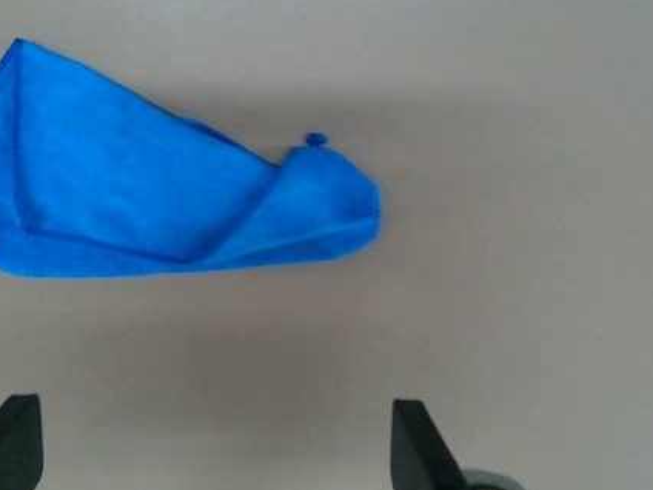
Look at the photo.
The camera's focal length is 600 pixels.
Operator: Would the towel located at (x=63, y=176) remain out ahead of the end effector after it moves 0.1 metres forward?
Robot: Yes
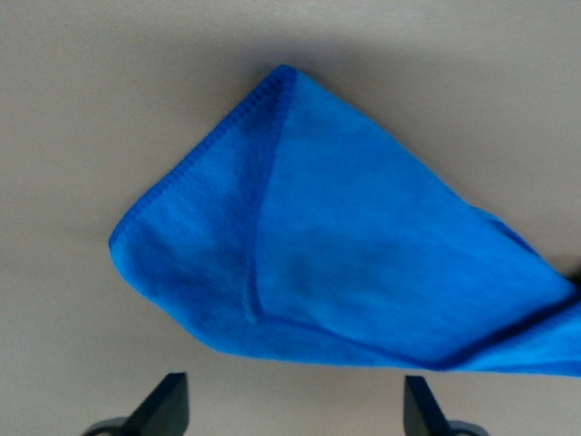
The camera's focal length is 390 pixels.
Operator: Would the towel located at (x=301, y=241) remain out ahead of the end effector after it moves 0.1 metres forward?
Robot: No
